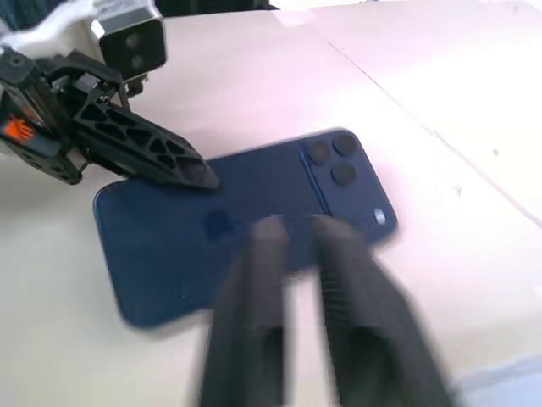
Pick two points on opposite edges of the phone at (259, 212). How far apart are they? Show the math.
Actual size ≈ 14.9 cm
Endpoints: (108, 263), (375, 174)
Apparent size = √((375 - 108)² + (263 - 174)²) = 281 px
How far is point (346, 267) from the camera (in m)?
0.07
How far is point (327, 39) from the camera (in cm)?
41.2
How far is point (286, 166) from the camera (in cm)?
18.8
